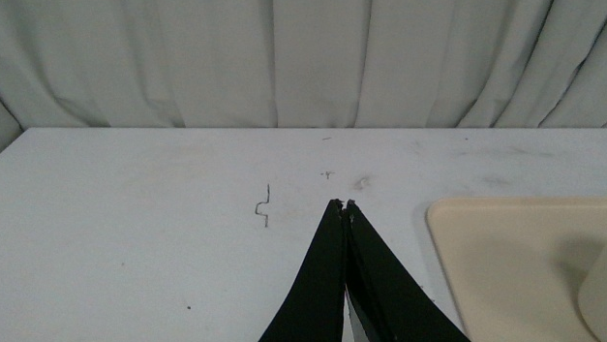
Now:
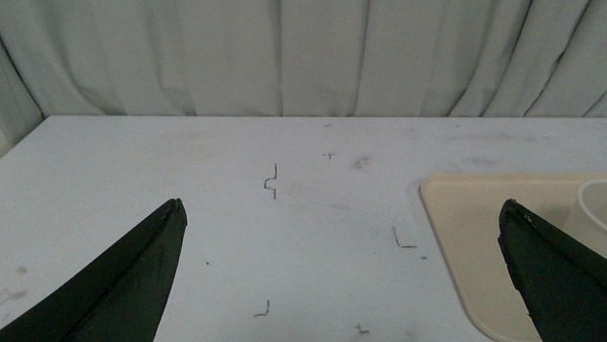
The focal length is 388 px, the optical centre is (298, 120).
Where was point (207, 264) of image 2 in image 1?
[188, 308]
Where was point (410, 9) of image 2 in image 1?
[417, 14]
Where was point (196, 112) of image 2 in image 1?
[184, 124]
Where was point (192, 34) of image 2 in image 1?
[176, 42]
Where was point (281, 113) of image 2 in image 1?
[276, 125]
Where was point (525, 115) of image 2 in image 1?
[540, 126]
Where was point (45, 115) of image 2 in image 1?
[24, 128]
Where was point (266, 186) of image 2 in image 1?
[258, 212]
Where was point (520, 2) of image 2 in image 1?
[539, 6]
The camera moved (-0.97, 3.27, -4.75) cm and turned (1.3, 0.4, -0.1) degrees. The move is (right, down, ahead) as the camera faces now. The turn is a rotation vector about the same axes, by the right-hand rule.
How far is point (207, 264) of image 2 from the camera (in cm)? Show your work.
Match in image 1: (188, 308)
Lens distortion: small
Without the rotation = (188, 308) rotated by (-1.3, -0.4, 0.1) degrees = (183, 319)
Disparity in y = 319 - 264 = 55 px
Pixels from centre = 319 - 120 = 199 px
Depth = (focal length * move down - pixels from centre * move ahead) / disparity = (388 * 3.27 - 199 * (-4.75)) / 55 = (1268.76 - (-945.25)) / 55 = 2214.01 / 55 = 40.3 cm
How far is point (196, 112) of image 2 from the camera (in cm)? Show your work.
Match in image 1: (184, 124)
Lens distortion: small
Without the rotation = (184, 124) rotated by (-1.3, -0.4, 0.1) degrees = (181, 133)
Disparity in y = 133 - 112 = 21 px
Pixels from centre = 133 - 120 = 13 px
Depth = (focal length * move down - pixels from centre * move ahead) / disparity = (388 * 3.27 - 13 * (-4.75)) / 21 = (1268.76 - (-61.75)) / 21 = 1330.51 / 21 = 63.4 cm
